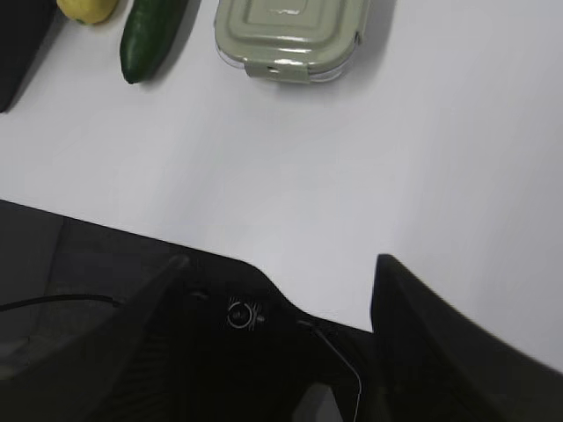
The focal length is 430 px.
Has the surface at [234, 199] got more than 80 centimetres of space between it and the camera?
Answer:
No
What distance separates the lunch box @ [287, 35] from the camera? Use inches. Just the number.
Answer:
11.3
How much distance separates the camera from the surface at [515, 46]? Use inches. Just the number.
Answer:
12.3
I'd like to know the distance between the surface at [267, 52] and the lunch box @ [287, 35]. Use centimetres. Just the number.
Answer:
1.7
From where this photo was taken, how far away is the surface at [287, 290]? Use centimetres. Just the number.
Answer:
31.5
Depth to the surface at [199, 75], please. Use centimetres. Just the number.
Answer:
36.4
